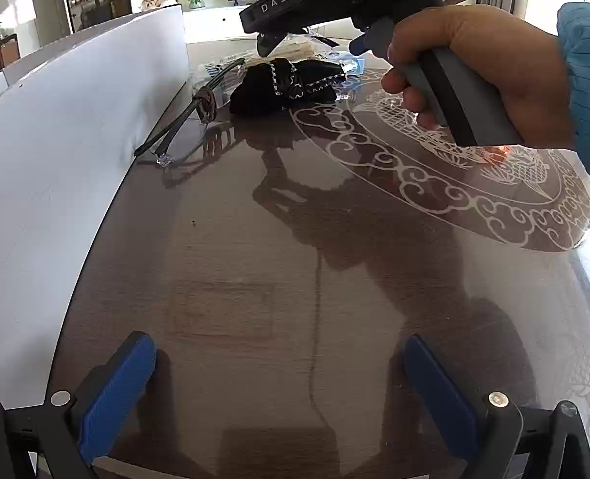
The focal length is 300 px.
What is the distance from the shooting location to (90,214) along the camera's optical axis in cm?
14.2

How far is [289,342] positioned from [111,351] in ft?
0.256

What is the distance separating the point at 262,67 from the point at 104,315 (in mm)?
211

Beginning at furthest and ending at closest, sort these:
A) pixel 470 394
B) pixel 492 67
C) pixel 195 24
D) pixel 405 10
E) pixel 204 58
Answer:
pixel 195 24 > pixel 204 58 > pixel 405 10 > pixel 492 67 > pixel 470 394

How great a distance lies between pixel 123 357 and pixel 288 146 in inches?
6.75

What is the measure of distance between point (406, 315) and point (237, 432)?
86 millimetres

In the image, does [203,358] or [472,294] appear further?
[472,294]

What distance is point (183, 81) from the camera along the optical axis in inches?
11.78

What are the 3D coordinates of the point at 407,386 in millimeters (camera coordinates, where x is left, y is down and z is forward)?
(-46, 58, 103)

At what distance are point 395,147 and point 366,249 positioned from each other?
0.110 meters

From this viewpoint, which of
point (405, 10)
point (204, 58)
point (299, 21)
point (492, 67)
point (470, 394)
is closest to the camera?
point (470, 394)

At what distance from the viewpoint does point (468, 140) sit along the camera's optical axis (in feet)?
0.414

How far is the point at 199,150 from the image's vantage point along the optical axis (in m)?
0.202

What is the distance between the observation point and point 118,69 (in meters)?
0.155

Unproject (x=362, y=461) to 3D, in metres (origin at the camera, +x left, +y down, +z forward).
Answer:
(-0.026, 0.080, 0.084)

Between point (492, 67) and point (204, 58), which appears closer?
point (492, 67)

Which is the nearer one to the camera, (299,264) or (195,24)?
(299,264)

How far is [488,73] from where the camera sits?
97 mm

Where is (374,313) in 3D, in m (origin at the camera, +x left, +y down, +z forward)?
(-0.035, 0.032, 0.125)

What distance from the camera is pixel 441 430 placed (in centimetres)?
7.1

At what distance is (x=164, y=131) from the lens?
197mm

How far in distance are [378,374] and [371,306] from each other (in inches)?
1.22

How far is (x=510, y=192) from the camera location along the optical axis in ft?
0.632
